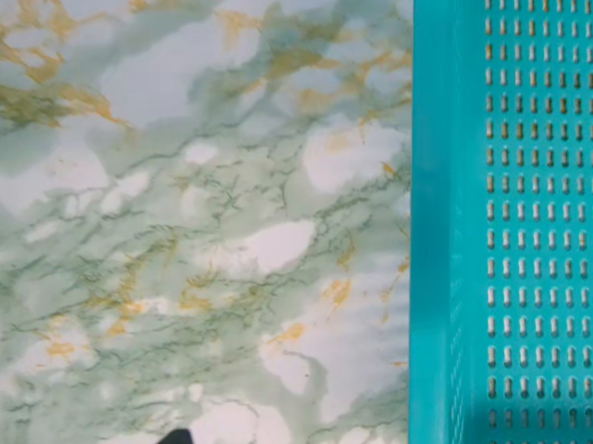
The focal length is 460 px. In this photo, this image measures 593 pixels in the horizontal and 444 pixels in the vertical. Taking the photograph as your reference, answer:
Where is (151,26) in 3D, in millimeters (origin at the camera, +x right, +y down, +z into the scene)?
(-79, -107, 289)

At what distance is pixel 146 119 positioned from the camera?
28.4 centimetres

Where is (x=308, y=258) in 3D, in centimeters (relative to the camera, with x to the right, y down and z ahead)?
(0.9, 1.8, 26.3)

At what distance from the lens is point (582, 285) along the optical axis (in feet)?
0.767

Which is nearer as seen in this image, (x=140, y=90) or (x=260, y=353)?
(x=260, y=353)

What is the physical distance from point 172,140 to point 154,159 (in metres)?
0.013

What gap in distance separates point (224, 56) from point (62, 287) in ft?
0.479

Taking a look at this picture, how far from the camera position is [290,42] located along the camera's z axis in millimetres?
274

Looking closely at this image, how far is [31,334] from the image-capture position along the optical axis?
0.286 meters

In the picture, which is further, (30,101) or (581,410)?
(30,101)

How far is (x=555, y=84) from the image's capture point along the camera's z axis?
0.805 ft

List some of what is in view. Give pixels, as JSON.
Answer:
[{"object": "teal perforated basket", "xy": [443, 235]}]

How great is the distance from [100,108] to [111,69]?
2.2cm

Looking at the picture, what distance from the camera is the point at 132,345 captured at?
0.905 ft

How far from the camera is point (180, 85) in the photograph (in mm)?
282

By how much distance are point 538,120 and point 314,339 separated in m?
0.175

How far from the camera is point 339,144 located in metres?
0.264
